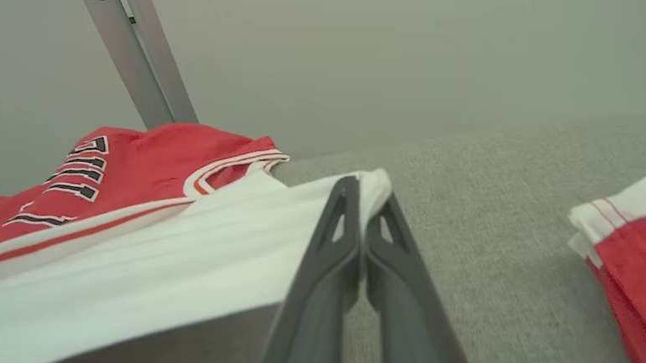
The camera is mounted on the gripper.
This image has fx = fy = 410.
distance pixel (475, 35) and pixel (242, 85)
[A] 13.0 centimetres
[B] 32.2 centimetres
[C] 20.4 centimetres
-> [B] 32.2 centimetres
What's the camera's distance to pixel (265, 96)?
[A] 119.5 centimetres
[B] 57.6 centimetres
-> [B] 57.6 centimetres
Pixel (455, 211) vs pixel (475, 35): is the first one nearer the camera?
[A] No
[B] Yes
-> [B] Yes
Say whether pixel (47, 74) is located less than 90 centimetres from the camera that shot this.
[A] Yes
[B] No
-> [A] Yes
